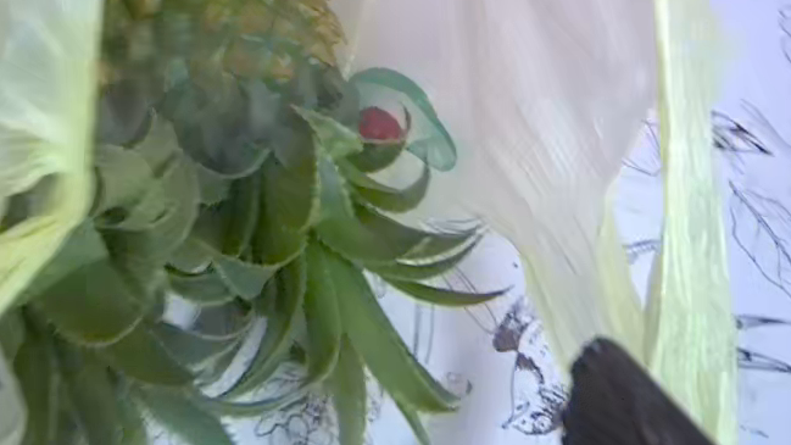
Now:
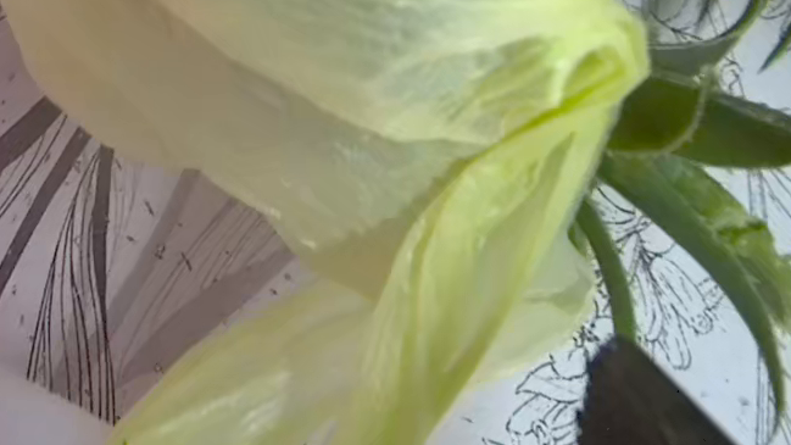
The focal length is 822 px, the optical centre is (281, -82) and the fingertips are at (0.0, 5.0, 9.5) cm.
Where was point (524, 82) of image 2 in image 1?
[14, 170]
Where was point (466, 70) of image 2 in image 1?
out of view
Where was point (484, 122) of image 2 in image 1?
out of view
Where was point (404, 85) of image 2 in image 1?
out of view
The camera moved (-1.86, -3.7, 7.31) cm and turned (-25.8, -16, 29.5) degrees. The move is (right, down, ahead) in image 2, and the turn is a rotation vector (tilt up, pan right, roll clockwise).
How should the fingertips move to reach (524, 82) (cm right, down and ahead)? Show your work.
In image 1: (14, 170)
Lens distortion: small
Corrected for the turn = (14, 170) rotated by (25.8, 16, -29.5) degrees = (307, -164)
Shift in y = -164 - 82 = -246 px
Pixels from centre = -164 - (-82) = -82 px
Depth = (focal length * move down - pixels from centre * move ahead) / shift = (822 * (-3.7) - (-82) * 7.31) / (-246) = (-3041.4 - (-599.42)) / (-246) = -2441.98 / (-246) = 9.9 cm
Right of the camera = (x - centre x) * depth / focal length = (524 - 281) * 9.9 / 822 = 2.9 cm
Down from the camera = (y - centre y) * depth / focal length = (82 - (-82)) * 9.9 / 822 = 2.0 cm
Offset = (right, down, depth) - fingertips = (2.9, 2.0, 9.9) - (0.0, 5.0, 9.5) = (2.9, -3.0, 0.4) cm
Between the fingers? no
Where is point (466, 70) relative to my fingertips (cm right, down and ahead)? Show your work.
In image 1: out of view, so can't triangulate
Depth by eye ~ 10.3 cm
Right of the camera = (x - centre x) * depth / focal length = (466 - 281) * 10.3 / 822 = 2.3 cm
Down from the camera = (y - centre y) * depth / focal length = (70 - (-82)) * 10.3 / 822 = 1.9 cm
Offset = (right, down, depth) - fingertips = (2.3, 1.9, 10.3) - (0.0, 5.0, 9.5) = (2.3, -3.1, 0.8) cm
Between the fingers? no
